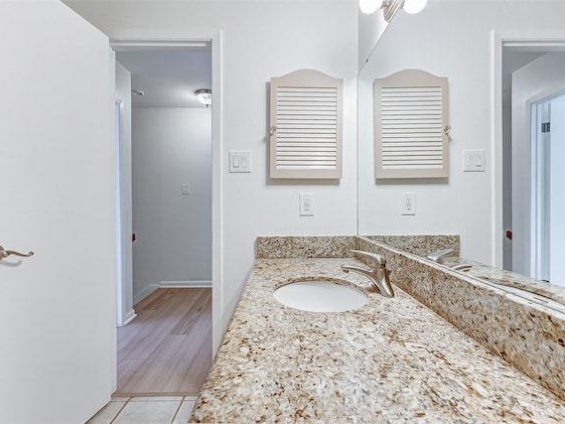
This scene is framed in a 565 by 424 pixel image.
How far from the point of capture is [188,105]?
3637 millimetres

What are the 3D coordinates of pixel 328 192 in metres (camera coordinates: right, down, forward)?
(0.24, -0.10, 1.54)

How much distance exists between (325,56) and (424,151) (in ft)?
2.89

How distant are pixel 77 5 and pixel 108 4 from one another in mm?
166

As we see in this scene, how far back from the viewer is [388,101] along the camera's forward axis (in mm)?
1181

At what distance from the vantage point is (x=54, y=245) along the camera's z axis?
3.99ft

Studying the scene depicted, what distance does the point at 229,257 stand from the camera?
152cm

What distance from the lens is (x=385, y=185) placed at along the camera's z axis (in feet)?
4.01

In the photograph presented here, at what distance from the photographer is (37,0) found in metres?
1.13

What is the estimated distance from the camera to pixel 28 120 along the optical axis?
1101mm

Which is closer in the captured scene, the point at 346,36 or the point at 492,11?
the point at 492,11

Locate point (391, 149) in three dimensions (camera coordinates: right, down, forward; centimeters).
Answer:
(44, -25, 117)

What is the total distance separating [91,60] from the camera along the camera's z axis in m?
1.40

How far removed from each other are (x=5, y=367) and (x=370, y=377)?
4.20 ft

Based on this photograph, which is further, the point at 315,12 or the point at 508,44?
the point at 315,12

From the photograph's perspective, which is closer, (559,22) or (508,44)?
(559,22)

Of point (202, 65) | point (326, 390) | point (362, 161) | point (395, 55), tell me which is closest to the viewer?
point (326, 390)

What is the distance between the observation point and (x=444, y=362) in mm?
497

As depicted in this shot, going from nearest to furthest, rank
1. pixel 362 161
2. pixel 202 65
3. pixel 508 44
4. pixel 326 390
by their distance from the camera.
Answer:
pixel 326 390 → pixel 508 44 → pixel 362 161 → pixel 202 65

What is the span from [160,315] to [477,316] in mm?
2875

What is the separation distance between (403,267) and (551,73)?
64 centimetres

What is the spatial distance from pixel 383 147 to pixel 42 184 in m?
1.38

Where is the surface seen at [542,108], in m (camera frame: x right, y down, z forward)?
(0.41, -0.16, 0.47)
